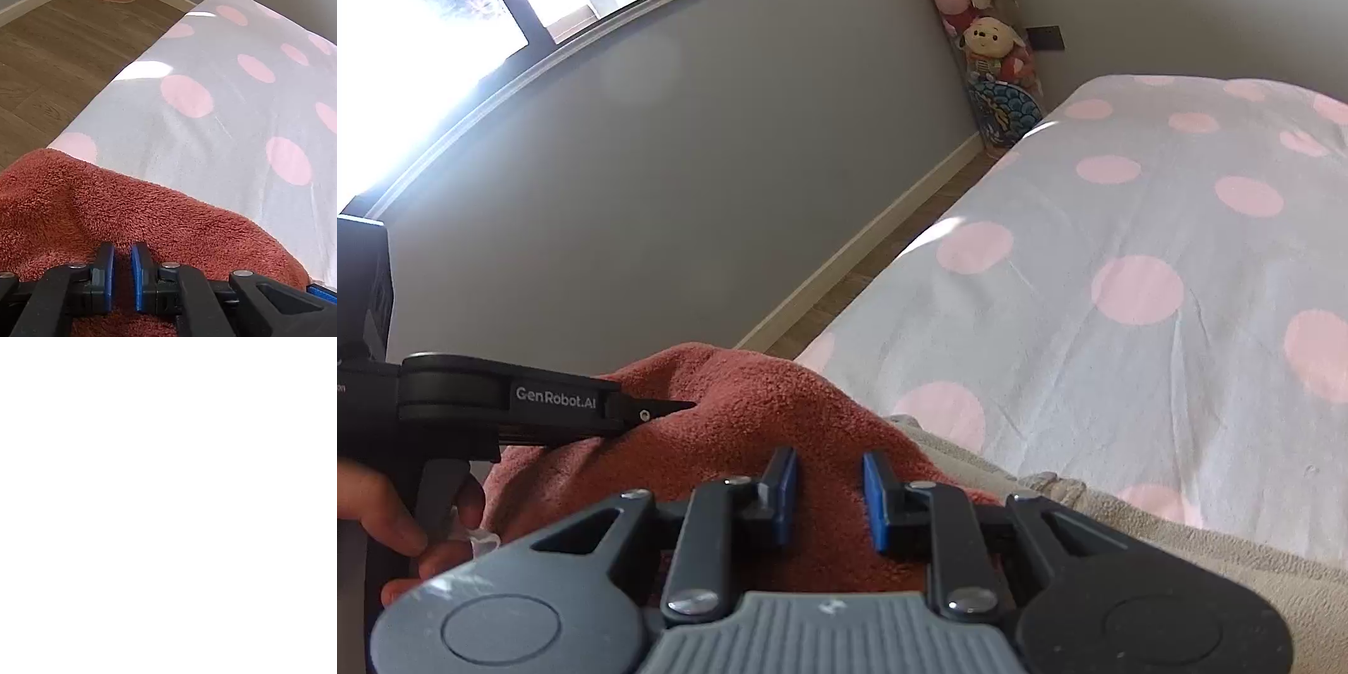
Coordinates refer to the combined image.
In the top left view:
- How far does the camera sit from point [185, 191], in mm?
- about 311 mm
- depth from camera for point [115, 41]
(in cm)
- about 122.8 cm
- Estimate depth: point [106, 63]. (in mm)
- about 1133 mm
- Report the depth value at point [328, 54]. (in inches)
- about 27.2 in
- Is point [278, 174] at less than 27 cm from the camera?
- no
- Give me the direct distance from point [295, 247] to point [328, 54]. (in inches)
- about 22.3 in
